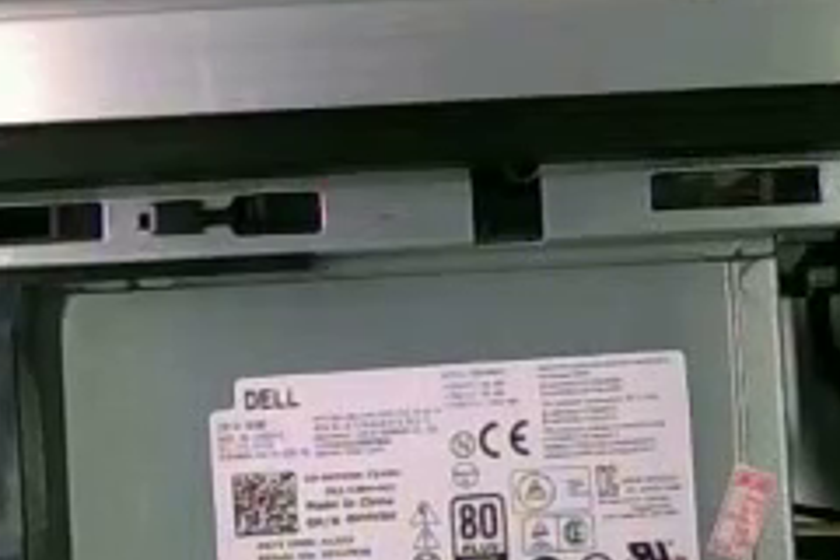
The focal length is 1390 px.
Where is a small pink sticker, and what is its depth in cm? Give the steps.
Position in the image: (747, 495)
Endpoints: (726, 559), (758, 470)
Size in the image = √((758 - 726)² + (559 - 470)²) = 95 px
Real size ≈ 1.5 cm
Depth = focal length × real size / size in the image = 1390 × 1.5 / 95 = 21.9 cm
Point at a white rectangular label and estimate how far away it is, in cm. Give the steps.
Position in the image: (523, 491)
Endpoints: (214, 515), (696, 481)
Size in the image = √((696 - 214)² + (515 - 481)²) = 483 px
Real size ≈ 7.8 cm
Depth = focal length × real size / size in the image = 1390 × 7.8 / 483 = 22.4 cm
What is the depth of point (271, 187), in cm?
21.4
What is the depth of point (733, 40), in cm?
38.7
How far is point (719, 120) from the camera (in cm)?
21.5
